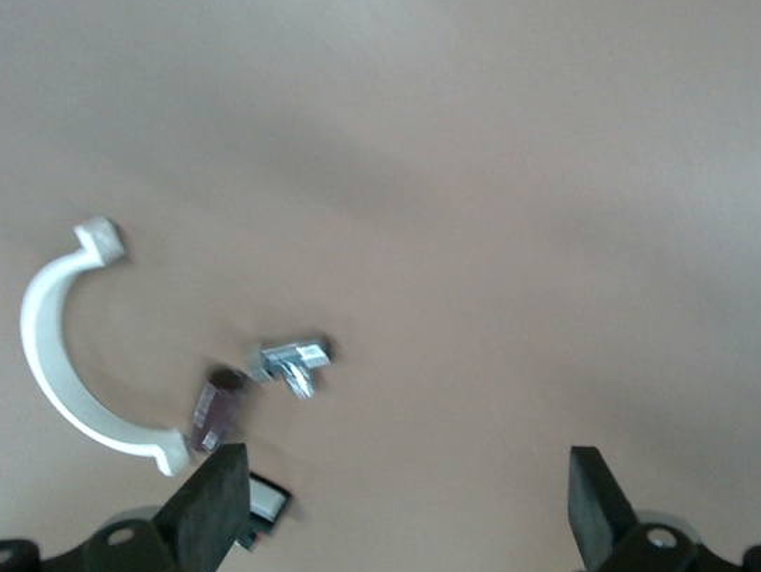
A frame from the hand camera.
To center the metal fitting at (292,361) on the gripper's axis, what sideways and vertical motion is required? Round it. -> To line the gripper up with the metal fitting at (292,361) in its own frame, it should move 9 centimetres left and 2 centimetres down.
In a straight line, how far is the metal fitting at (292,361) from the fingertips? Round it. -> The fingertips are 24 centimetres from the metal fitting at (292,361).
